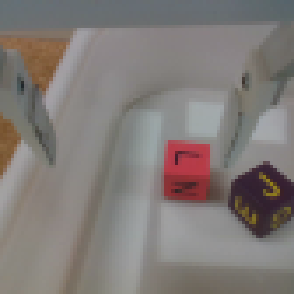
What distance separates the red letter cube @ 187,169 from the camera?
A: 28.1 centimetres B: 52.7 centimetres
A
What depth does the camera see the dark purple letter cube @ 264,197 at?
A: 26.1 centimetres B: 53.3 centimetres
A
